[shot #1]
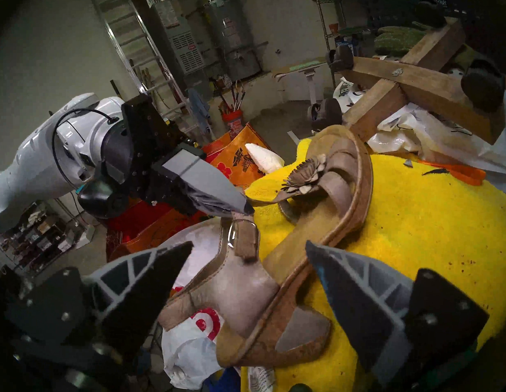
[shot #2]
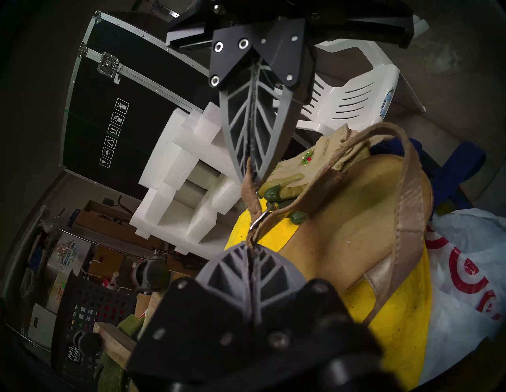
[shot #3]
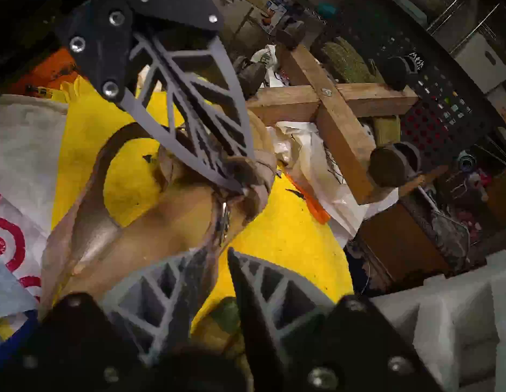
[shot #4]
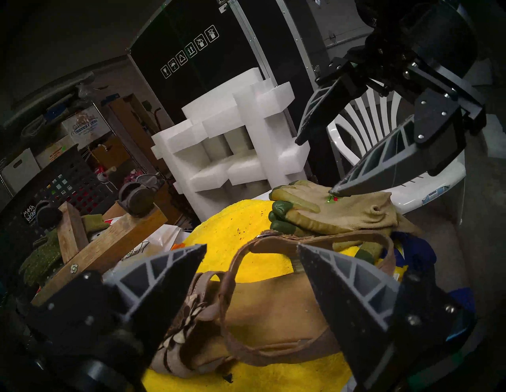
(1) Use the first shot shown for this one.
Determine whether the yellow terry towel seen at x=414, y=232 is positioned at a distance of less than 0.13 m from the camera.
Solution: No
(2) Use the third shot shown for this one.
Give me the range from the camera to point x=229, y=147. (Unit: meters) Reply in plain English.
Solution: Maybe 0.13 m.
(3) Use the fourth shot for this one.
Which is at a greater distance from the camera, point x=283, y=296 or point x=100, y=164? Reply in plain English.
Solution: Point x=100, y=164 lies farther out.
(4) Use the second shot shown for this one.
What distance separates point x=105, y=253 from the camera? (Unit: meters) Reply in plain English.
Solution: Looks like 1.84 m.
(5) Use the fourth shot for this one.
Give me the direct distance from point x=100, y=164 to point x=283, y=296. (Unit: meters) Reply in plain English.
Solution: My estimate is 2.28 m.
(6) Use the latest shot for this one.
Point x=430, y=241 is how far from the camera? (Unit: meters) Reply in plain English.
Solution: The camera is 0.90 m from point x=430, y=241.
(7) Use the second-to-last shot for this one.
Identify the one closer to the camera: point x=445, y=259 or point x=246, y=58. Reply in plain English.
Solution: That's point x=246, y=58.
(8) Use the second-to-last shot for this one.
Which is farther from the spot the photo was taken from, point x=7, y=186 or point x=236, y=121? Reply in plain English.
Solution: I think point x=7, y=186.
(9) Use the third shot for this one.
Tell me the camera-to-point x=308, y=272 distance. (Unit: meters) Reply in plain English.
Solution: It's about 0.28 m away.
